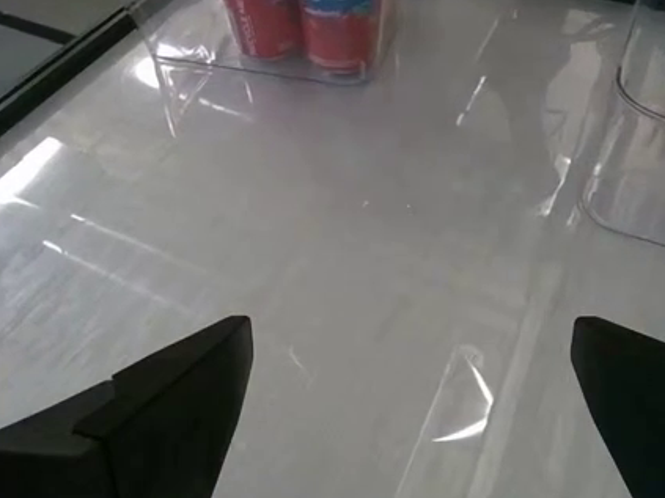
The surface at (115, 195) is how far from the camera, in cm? I'd estimate 40.3 cm.
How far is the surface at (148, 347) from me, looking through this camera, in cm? About 32.5 cm.
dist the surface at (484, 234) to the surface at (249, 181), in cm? roughly 18.4 cm
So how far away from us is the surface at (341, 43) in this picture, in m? Somewhere near 0.427 m.
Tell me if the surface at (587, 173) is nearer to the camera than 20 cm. No
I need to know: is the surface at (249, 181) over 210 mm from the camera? Yes
